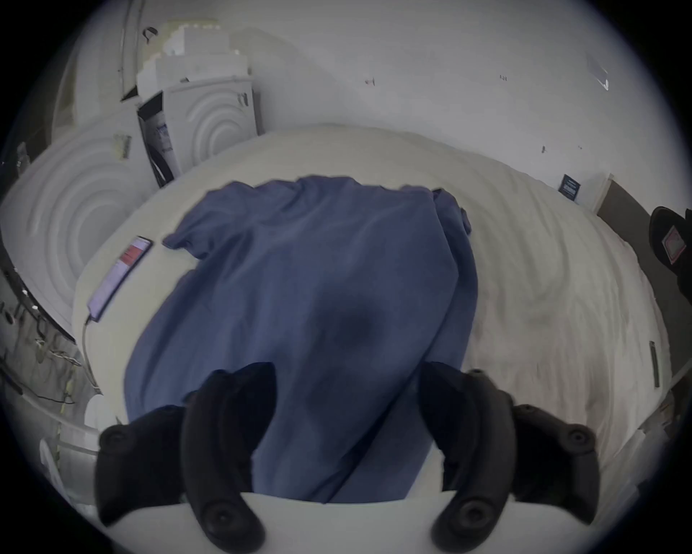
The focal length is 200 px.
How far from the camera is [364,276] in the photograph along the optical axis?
0.160 meters

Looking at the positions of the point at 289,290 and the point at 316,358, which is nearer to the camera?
the point at 316,358

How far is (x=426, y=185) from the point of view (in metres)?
0.334

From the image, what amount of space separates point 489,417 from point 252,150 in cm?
71.4

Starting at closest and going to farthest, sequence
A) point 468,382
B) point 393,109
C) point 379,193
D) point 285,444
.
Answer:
point 468,382 → point 285,444 → point 379,193 → point 393,109

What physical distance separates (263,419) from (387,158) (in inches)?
20.41

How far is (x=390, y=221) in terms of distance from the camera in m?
0.194

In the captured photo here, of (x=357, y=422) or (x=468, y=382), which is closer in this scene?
(x=468, y=382)

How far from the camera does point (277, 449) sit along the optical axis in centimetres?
9.0

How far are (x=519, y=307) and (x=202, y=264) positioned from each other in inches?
13.19

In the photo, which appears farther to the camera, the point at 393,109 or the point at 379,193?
the point at 393,109

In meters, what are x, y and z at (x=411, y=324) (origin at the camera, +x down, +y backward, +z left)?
(0.032, -0.136, -0.045)

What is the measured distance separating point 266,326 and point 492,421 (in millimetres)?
146

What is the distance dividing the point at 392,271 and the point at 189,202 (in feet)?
1.294

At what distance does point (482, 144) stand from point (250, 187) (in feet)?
3.568

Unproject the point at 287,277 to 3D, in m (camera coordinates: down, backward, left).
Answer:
(0.000, -0.164, 0.048)

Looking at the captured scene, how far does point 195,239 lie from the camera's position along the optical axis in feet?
0.676

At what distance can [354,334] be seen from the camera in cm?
13.5

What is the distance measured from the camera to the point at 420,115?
0.746 m

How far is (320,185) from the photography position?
0.305m

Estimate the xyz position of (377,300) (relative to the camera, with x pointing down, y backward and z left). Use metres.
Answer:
(0.017, -0.148, -0.023)

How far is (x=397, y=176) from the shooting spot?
35.2 centimetres

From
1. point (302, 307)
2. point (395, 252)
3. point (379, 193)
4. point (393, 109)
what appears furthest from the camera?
point (393, 109)
